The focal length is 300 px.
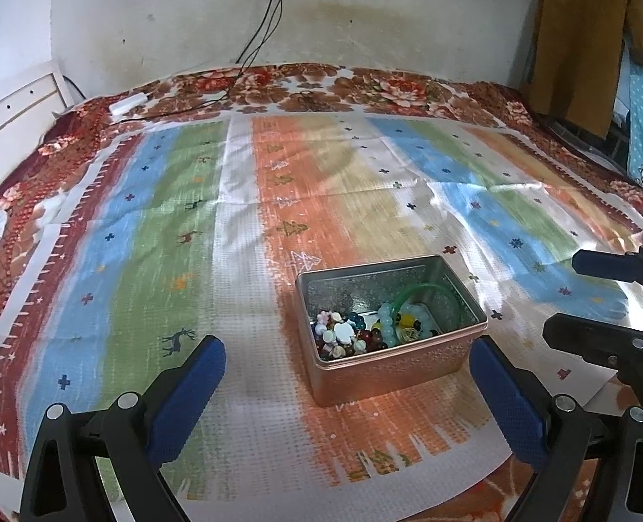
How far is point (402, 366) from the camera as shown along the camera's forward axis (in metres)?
0.21

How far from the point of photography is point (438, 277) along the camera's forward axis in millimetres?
272

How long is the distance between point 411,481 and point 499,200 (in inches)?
20.21

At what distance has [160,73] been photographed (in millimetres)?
859

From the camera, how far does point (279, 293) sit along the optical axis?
315 millimetres

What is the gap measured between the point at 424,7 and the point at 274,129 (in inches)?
34.79

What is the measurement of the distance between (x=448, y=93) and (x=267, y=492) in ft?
4.12

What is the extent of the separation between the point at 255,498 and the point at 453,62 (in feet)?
4.83

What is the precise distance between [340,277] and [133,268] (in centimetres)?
25.6

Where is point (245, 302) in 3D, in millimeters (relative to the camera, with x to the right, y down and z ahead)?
(-77, 42, 300)

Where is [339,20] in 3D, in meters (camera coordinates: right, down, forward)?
(0.044, -0.886, 0.861)

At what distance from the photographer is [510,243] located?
401 mm

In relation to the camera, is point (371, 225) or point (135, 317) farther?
point (371, 225)

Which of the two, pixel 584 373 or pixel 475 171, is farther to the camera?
pixel 475 171

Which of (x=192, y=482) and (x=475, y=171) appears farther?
(x=475, y=171)

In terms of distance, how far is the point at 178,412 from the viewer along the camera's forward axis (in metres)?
0.07

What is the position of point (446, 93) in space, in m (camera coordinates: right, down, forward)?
(0.468, -0.645, 0.966)

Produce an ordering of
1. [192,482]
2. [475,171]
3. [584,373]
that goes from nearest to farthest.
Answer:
[192,482] → [584,373] → [475,171]

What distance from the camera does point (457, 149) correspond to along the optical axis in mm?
672

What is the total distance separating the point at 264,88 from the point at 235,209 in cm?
67.0

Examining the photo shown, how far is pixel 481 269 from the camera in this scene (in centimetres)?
35.0

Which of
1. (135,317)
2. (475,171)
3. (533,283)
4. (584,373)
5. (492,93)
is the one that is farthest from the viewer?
(492,93)

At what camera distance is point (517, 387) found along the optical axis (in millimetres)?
69
